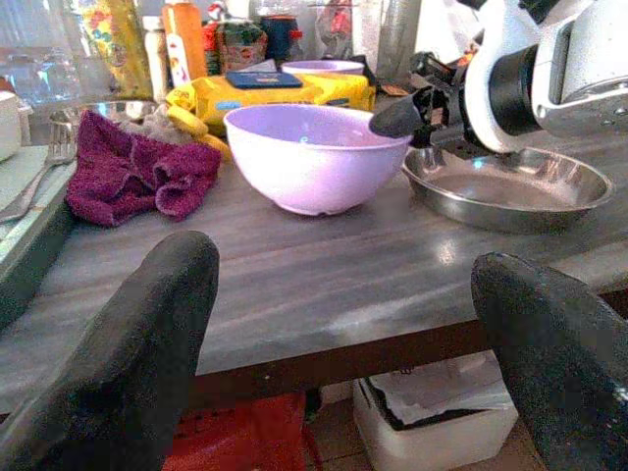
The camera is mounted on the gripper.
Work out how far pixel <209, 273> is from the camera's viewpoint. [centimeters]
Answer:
It's 9.4 cm away.
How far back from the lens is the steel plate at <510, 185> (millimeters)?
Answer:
Depth: 350 mm.
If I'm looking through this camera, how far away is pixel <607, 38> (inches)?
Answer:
6.9 in.
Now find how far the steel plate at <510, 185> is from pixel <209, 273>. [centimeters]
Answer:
Just about 32.6 cm.
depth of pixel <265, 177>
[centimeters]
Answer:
Approximately 27.2 cm.
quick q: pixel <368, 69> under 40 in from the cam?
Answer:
Yes
